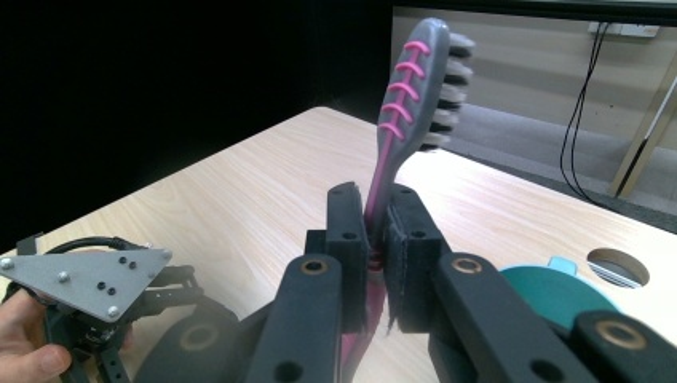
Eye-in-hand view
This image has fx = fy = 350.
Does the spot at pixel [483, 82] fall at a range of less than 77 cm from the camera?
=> No.
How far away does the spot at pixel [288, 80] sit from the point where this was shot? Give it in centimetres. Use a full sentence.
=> In this image, the depth of the spot at pixel [288, 80] is roughly 154 cm.
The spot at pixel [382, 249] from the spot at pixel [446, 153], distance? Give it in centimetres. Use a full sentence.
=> Measured in 3D, the distance from the spot at pixel [382, 249] to the spot at pixel [446, 153] is 47 cm.
